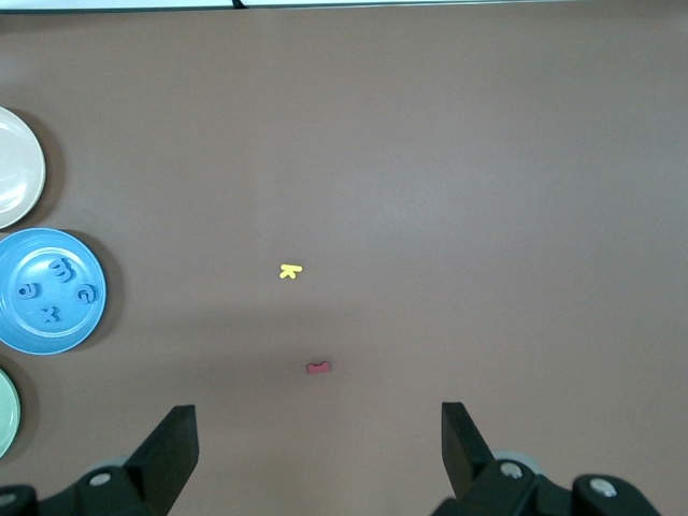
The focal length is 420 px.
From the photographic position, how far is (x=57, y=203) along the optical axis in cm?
66.3

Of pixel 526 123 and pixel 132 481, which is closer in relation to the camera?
pixel 132 481

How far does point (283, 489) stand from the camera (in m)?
0.683

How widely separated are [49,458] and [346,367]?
0.512 meters

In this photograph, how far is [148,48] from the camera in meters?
0.656

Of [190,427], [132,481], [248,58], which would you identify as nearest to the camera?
[132,481]

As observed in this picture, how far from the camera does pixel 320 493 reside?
684mm

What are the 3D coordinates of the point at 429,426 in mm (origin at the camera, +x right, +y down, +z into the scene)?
(137, 273, 680)

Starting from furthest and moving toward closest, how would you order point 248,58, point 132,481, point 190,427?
1. point 248,58
2. point 190,427
3. point 132,481

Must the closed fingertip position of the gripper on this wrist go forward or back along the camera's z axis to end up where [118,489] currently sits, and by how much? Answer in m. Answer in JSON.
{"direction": "back", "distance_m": 0.064}

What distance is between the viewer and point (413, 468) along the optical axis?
68.3cm

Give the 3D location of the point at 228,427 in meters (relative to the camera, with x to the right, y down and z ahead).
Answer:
(-0.193, 0.275, 0.678)

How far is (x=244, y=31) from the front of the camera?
65.5cm

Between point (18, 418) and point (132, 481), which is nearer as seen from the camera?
point (132, 481)

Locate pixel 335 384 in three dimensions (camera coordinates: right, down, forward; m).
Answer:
(-0.017, 0.203, 0.677)

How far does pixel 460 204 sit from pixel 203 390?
514mm

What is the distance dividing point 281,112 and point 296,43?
0.112 m

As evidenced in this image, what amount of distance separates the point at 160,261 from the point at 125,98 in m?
0.267

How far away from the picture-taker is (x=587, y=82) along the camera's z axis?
2.170 feet

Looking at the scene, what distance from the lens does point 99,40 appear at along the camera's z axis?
655 mm

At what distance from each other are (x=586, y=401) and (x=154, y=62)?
2.923 ft

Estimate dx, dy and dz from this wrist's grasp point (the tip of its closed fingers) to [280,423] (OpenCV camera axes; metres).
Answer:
(-0.098, 0.208, 0.515)

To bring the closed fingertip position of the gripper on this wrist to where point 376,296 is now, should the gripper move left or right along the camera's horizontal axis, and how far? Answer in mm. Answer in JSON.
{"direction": "right", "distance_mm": 60}

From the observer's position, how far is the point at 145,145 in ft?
2.168

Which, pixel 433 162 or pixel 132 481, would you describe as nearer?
pixel 132 481

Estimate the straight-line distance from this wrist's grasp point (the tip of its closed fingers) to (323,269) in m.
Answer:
0.509

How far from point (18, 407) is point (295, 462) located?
1.482 ft
